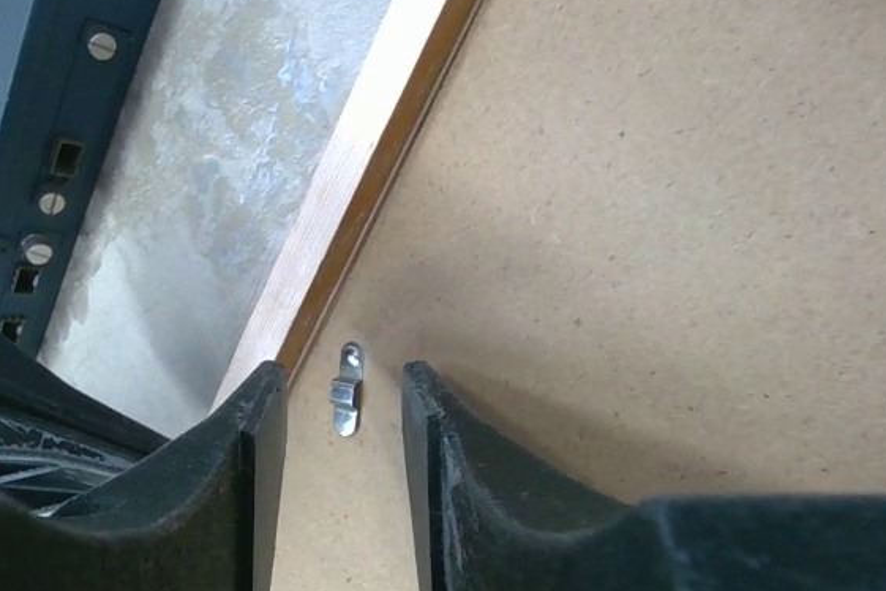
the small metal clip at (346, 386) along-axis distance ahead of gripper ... 0.3 in
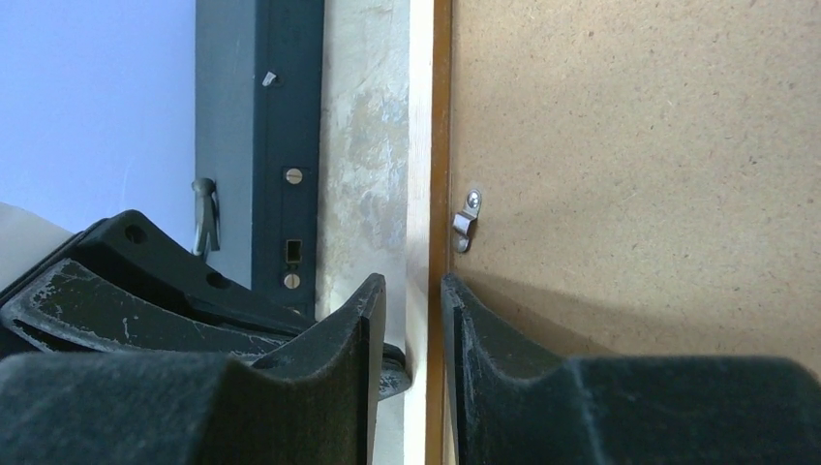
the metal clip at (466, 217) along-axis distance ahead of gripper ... 0.6 in
